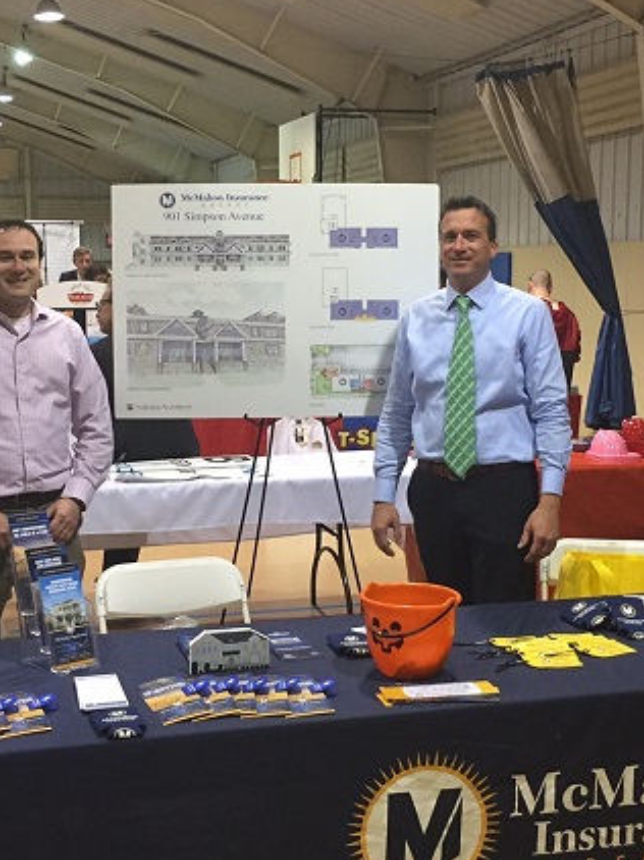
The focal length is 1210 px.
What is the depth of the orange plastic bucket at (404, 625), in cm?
196.1
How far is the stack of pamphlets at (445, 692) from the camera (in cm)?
189.4
